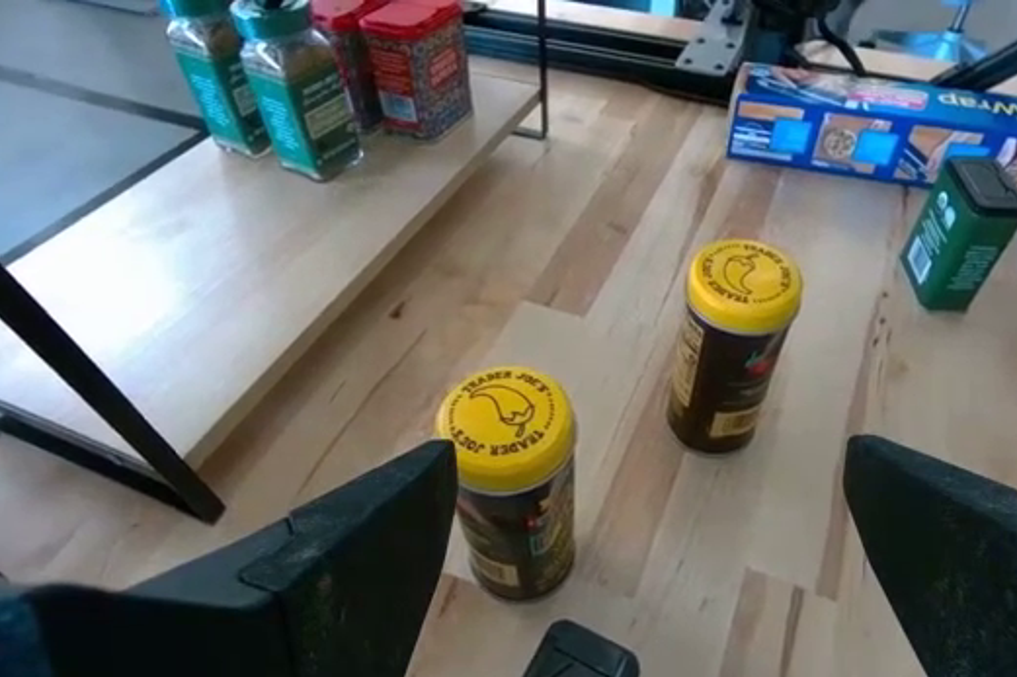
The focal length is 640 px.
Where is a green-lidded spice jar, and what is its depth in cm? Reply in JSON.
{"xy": [289, 57], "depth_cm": 37.4}
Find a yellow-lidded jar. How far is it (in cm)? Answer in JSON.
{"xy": [506, 412], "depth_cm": 21.8}
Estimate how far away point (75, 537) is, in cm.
30.3
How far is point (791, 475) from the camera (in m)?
0.332
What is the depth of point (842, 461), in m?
0.338
